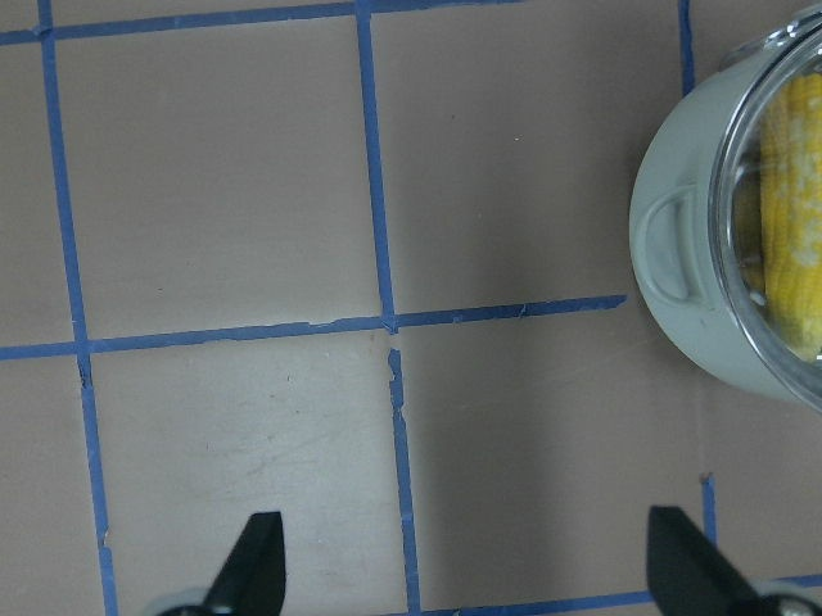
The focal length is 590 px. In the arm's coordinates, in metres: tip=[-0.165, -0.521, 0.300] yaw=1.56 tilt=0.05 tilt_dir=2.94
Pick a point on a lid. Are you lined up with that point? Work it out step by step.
Lid: at (766, 186)
Spot straight below the gripper: (427, 363)
Error right in the image ≈ 0.221 m
Error up in the image ≈ 0.124 m
Image right, in the arm's axes = (cos(yaw), sin(yaw)) = (cos(1.56), sin(1.56)) = (0.011, 1.000)
Image up, in the arm's axes = (-sin(yaw), cos(yaw)) = (-1.000, 0.011)
Move = error right · image right + error up · image up = 0.221 · (0.011, 1.000) + 0.124 · (-1.000, 0.011) = (-0.122, 0.222) m
Goal = tip + move = (-0.165, -0.521) + (-0.122, 0.222) = (-0.287, -0.299) m
Distance to move = √((-0.122)² + 0.222²) = 0.253 m
Lined up (within 0.02 m)? 0.253 ≥ 0.02, so no
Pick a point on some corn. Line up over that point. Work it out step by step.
Corn: at (791, 122)
Spot straight below the gripper: (427, 363)
Error right in the image ≈ 0.225 m
Error up in the image ≈ 0.161 m
Image right, in the arm's axes = (cos(yaw), sin(yaw)) = (cos(1.56), sin(1.56)) = (0.011, 1.000)
Image up, in the arm's axes = (-sin(yaw), cos(yaw)) = (-1.000, 0.011)
Move = error right · image right + error up · image up = 0.225 · (0.011, 1.000) + 0.161 · (-1.000, 0.011) = (-0.159, 0.227) m
Goal = tip + move = (-0.165, -0.521) + (-0.159, 0.227) = (-0.324, -0.294) m
Distance to move = √((-0.159)² + 0.227²) = 0.277 m
Lined up before moving (within 0.02 m)? 0.277 ≥ 0.02, so no
